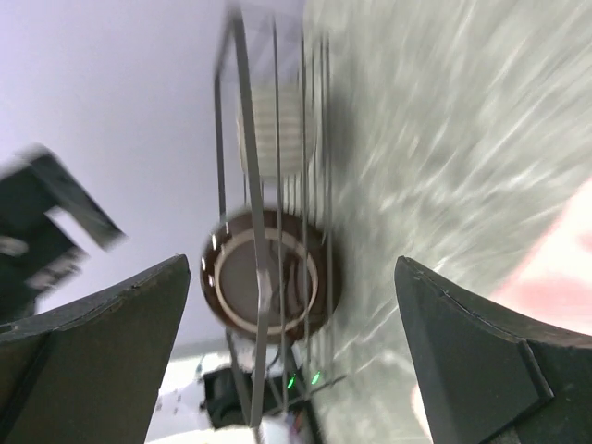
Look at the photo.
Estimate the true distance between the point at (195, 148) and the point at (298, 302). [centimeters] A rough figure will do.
Around 35 cm

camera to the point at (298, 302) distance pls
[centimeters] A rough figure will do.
Around 38 cm

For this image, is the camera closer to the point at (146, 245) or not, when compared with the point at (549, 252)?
No

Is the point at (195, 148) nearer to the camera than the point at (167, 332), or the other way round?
The point at (167, 332)

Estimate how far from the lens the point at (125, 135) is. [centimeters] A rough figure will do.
Around 56 cm

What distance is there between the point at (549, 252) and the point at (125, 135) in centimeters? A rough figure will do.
Around 58 cm

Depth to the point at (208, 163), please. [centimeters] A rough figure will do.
Around 63 cm

